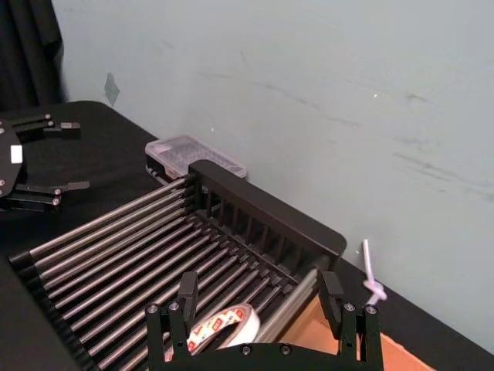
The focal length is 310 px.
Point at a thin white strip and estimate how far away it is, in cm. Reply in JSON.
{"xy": [370, 283], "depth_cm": 36.5}
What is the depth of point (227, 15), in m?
0.413
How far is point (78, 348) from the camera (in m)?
0.260
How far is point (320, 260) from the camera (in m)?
0.288
